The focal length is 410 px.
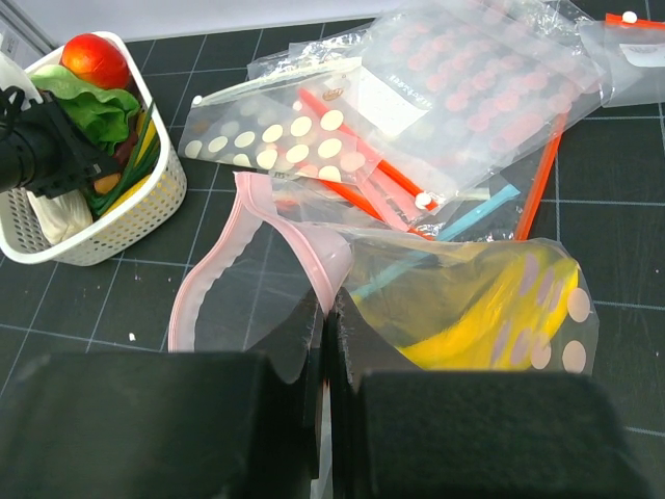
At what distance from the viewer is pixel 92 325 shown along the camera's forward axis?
19.83 inches

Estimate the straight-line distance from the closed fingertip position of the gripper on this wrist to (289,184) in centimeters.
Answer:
37.1

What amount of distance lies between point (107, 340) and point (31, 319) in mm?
130

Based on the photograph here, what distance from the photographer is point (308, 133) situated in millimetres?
499

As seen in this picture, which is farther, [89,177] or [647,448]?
[89,177]

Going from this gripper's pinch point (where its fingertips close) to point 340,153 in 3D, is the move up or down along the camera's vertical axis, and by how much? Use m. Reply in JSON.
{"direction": "up", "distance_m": 0.128}

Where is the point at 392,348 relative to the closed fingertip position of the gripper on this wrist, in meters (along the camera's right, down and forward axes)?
(0.016, 0.004, -0.060)

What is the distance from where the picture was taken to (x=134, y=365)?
0.03 m

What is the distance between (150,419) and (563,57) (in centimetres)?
56.7

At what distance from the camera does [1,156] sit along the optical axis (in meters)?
0.34

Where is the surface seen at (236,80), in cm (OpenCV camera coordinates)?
(-14.7, -25.4, 61.1)

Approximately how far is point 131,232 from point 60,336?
0.16m

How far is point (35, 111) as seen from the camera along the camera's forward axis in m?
0.39

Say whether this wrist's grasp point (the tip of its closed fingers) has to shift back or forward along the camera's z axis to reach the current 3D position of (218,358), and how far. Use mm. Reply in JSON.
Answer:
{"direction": "back", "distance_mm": 115}

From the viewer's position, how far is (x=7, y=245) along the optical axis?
469 mm

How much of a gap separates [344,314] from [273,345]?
0.094 ft

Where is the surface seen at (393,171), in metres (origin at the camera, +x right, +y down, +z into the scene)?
(0.066, -0.087, 0.456)

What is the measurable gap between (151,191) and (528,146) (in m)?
0.43

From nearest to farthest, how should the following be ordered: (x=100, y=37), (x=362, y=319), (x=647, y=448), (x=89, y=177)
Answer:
(x=362, y=319), (x=647, y=448), (x=89, y=177), (x=100, y=37)

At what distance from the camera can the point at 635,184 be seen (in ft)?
1.36

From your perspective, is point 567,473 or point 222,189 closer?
point 567,473

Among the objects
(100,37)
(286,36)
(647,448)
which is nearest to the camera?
(647,448)

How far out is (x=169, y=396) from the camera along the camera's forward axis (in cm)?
3.2

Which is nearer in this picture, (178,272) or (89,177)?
(89,177)

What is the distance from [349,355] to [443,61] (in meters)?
0.52

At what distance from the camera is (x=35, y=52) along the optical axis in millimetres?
778

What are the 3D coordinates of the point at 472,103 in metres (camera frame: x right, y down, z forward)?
(0.165, -0.173, 0.483)
